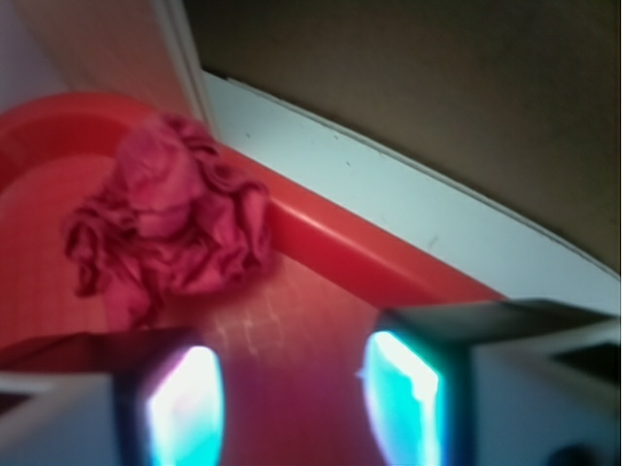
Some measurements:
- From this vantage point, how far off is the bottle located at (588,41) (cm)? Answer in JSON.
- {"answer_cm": null}
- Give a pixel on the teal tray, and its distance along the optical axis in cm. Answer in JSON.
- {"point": null, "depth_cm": null}
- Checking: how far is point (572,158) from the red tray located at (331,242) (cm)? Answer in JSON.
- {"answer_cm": 7.9}
